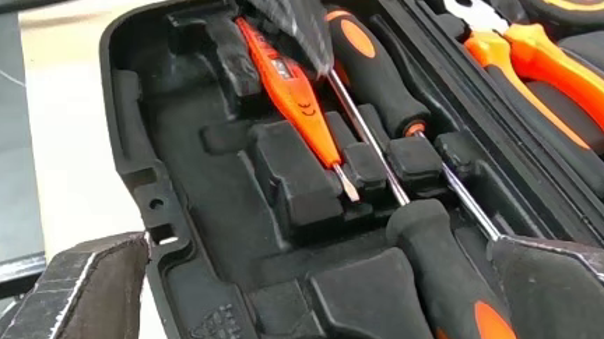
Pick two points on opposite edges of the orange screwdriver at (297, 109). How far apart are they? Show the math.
True size ≈ 1.6 cm
Edges: (283, 117), (316, 100)
Size in the image = √((316 - 283)² + (117 - 100)²) = 37 px
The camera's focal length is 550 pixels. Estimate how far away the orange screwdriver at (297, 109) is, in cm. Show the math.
Distance = focal length × true size / size in the image = 550 × 1.6 / 37 = 23.8 cm
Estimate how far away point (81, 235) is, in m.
0.240
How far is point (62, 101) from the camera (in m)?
0.292
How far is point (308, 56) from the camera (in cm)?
23.8
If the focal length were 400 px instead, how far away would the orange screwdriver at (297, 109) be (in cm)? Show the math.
Distance = focal length × true size / size in the image = 400 × 1.6 / 37 = 17.3 cm
